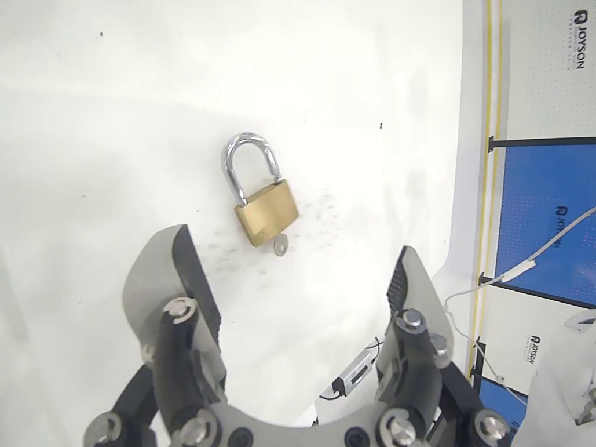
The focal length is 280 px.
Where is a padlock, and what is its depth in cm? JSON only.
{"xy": [269, 211], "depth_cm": 20.5}
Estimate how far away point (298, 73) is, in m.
0.208
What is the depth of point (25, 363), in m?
0.133
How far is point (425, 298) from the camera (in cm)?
10.1
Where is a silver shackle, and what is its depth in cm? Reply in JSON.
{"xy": [245, 137], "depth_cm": 18.9}
